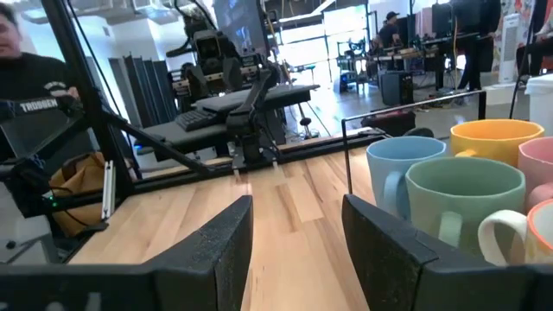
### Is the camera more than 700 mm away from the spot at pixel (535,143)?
no

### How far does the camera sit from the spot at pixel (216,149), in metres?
1.091 m

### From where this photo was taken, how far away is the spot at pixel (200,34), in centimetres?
53.9 cm

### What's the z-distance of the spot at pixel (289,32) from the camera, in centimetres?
448.1 cm

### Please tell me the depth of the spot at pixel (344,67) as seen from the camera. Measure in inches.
185.5 in

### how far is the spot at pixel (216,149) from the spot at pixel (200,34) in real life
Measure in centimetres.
59.6 cm

